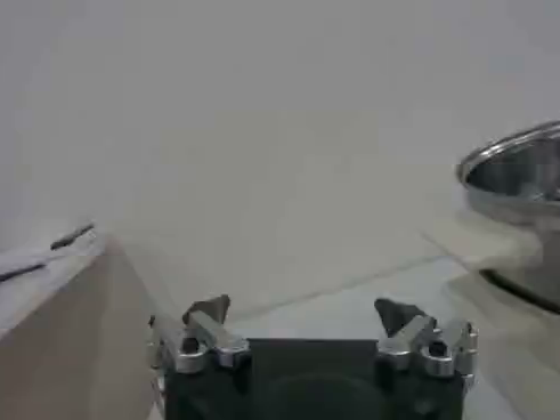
Q1. I'm checking: the surface at (31, 104) further than 100 centimetres from the camera?
[A] Yes [B] No
A1. [B] No

Q2. Measure how far the surface at (311, 221) and the surface at (548, 179) are from each other.
[A] 10.0 centimetres [B] 22.3 centimetres [C] 33.1 centimetres [D] 15.0 centimetres
A2. [C] 33.1 centimetres

Q3. I want the one farther from the camera, the surface at (83, 105) or the surface at (548, 179).
[A] the surface at (548, 179) [B] the surface at (83, 105)
A3. [B] the surface at (83, 105)

Q4. Which is farther out, the surface at (181, 217) or the surface at (512, 261)?
[A] the surface at (181, 217) [B] the surface at (512, 261)
A4. [A] the surface at (181, 217)

Q5. Say the depth of the surface at (311, 221).
[A] 32.7 centimetres [B] 62.0 centimetres
A5. [B] 62.0 centimetres

Q6. Can you tell how far the surface at (140, 272) is from the camera?
[A] 132.2 centimetres [B] 64.0 centimetres
A6. [B] 64.0 centimetres

Q7. how far the surface at (140, 272) from the surface at (181, 217)
[A] 12.3 centimetres [B] 8.0 centimetres
A7. [A] 12.3 centimetres

